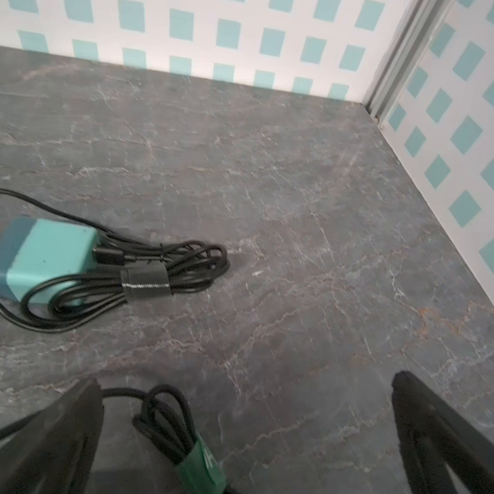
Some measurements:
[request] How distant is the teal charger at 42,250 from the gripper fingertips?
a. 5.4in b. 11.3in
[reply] a.
